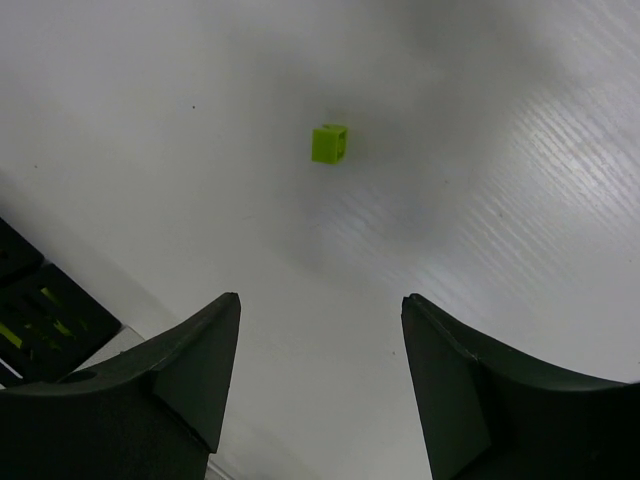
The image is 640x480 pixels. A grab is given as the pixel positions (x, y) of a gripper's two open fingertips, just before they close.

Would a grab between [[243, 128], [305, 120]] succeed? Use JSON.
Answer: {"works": false, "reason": "misses"}

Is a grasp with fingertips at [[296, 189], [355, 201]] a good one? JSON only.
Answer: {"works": false, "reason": "misses"}

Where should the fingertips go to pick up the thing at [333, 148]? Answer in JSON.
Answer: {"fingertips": [[299, 139], [366, 147]]}

